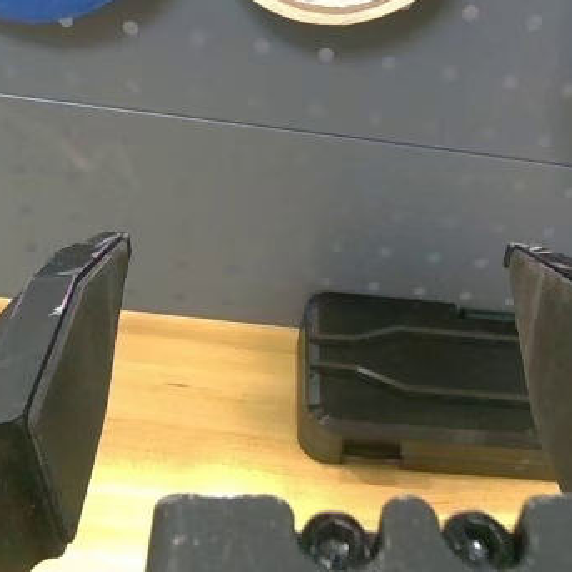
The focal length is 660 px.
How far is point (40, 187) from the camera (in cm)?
29.9
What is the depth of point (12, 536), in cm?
7.9
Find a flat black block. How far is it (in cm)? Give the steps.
Pixel: (426, 384)
Edges: (418, 470), (431, 300)
Size in the image = √((431 − 418)² + (470 − 300)²) = 170 px
True size ≈ 8.5 cm
Depth = focal length × true size / size in the image = 660 × 8.5 / 170 = 33.0 cm
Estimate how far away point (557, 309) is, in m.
0.104
